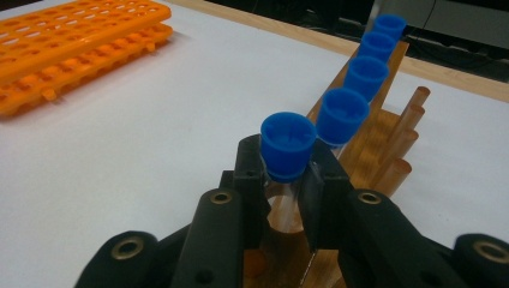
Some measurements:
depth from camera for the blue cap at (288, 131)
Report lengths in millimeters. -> 86 mm
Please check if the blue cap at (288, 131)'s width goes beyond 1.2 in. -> no
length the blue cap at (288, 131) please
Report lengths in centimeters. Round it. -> 2 cm
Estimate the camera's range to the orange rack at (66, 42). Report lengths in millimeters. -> 279 mm
